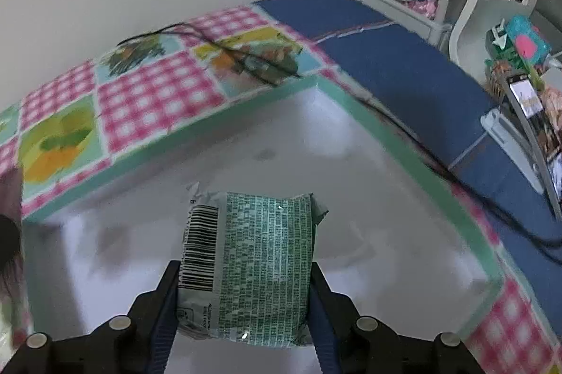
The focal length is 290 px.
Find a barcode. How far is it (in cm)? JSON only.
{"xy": [199, 251], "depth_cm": 10.2}
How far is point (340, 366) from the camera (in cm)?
6.3
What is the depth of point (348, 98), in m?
0.222
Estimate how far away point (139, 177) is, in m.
0.225
